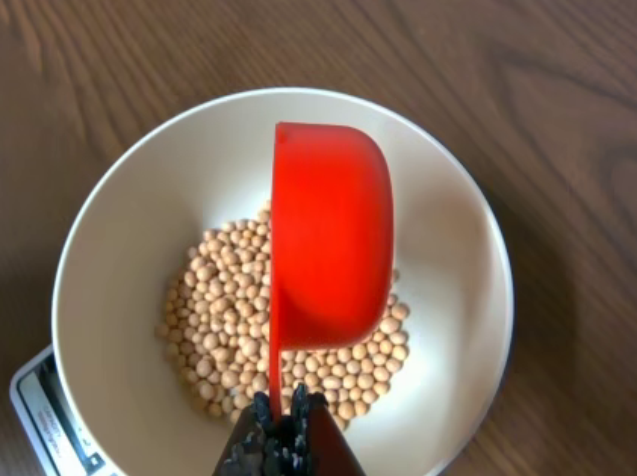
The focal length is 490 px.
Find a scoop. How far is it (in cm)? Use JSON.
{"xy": [330, 173], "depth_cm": 11.0}
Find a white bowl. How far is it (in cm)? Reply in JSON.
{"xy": [186, 182], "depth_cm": 22.8}
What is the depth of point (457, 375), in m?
0.182
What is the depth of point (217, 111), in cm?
20.7
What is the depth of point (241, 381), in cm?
22.3
